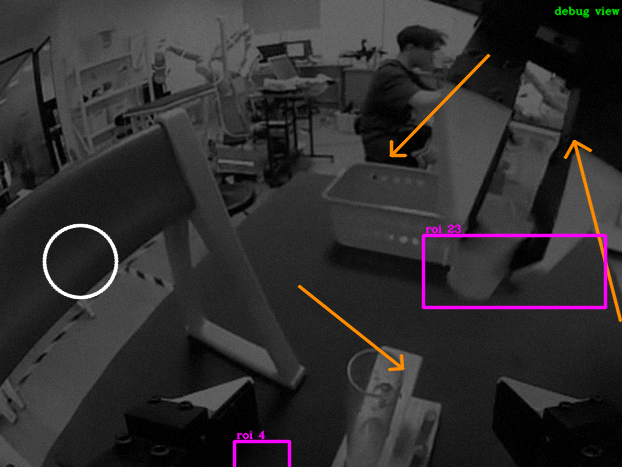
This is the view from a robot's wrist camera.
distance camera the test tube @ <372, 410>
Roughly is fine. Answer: 0.11 m
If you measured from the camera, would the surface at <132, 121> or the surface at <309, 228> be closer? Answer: the surface at <309, 228>
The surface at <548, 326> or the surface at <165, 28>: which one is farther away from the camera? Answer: the surface at <165, 28>
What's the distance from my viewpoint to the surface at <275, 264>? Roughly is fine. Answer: 0.50 m
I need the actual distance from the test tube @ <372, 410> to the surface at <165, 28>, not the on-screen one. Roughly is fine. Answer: 5.63 m
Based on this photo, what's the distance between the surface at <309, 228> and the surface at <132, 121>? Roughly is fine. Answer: 3.22 m
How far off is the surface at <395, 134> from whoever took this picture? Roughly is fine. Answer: 1.71 m
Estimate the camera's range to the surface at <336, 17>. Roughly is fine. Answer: 4.61 m
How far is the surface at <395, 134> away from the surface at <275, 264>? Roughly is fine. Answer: 1.45 m
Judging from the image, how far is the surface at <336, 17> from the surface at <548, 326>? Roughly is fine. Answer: 5.66 m
